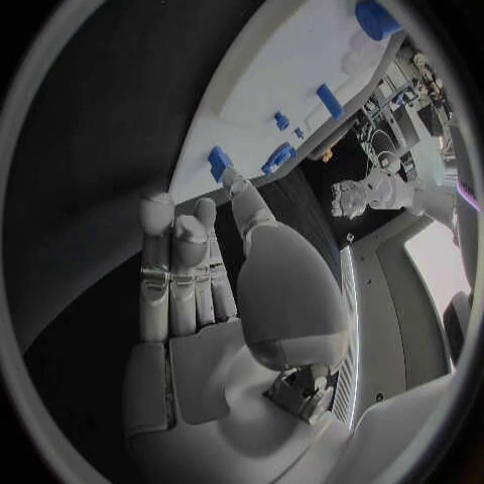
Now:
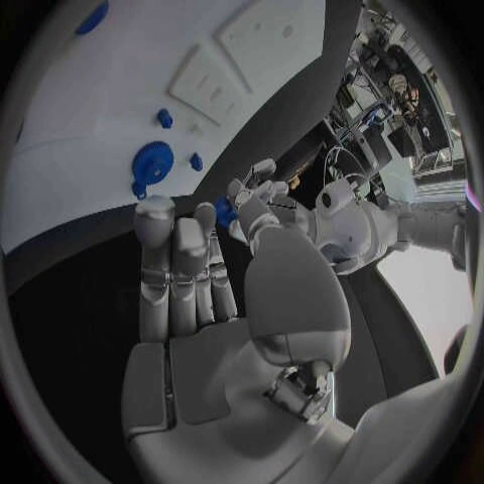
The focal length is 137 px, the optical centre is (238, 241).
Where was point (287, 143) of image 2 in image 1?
[333, 129]
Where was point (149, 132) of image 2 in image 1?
[288, 137]
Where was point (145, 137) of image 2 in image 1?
[285, 139]
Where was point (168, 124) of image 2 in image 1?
[302, 137]
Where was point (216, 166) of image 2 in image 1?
hidden
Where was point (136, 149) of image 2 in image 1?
[278, 145]
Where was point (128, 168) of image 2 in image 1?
[269, 154]
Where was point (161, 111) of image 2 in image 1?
[298, 128]
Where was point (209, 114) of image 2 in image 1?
[311, 128]
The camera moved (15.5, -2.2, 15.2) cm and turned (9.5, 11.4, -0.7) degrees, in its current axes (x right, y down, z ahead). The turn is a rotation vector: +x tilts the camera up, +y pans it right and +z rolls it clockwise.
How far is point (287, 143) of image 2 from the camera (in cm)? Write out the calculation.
In image 1: (333, 129)
Lens distortion: too large to triangulate
Depth by eye ≈ 47.4 cm
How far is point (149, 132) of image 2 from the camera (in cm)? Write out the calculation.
In image 1: (288, 137)
Lens distortion: too large to triangulate
Depth by eye ≈ 12.1 cm
